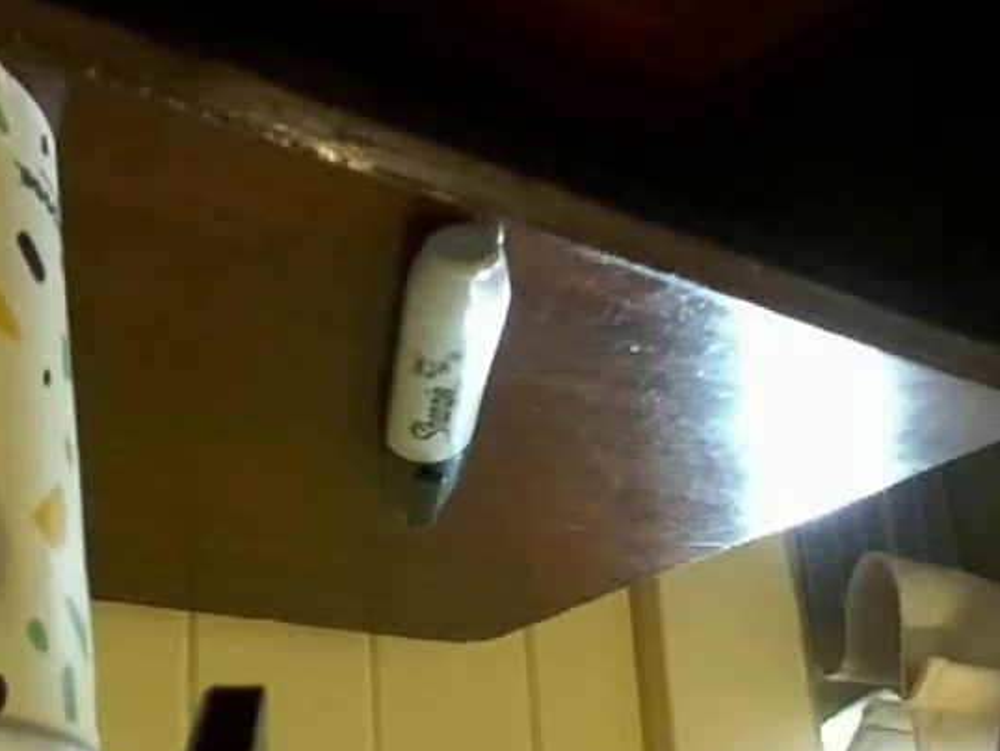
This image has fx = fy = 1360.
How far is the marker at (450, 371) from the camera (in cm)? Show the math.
True size ~ 2.0 cm
Edge pixels: (393, 362), (487, 378)
Apparent size = sqrt((487 - 393)**2 + (378 - 362)**2) = 95 px
Distance from the camera = focal length * true size / apparent size = 1360 * 2.0 / 95 = 28.6 cm
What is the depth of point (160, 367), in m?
0.310
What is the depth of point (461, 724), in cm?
57.2
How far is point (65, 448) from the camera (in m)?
0.203
